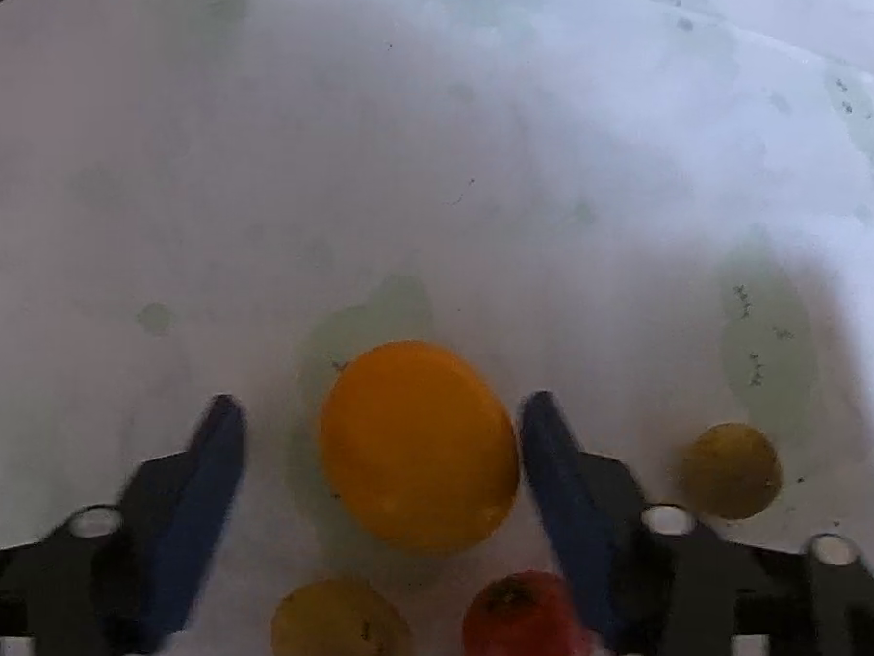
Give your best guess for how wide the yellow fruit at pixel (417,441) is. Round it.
4 centimeters.

